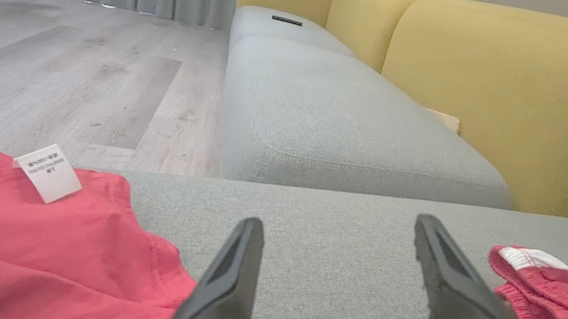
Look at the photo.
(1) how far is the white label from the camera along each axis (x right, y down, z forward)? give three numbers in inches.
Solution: -7.4, -0.7, 9.6
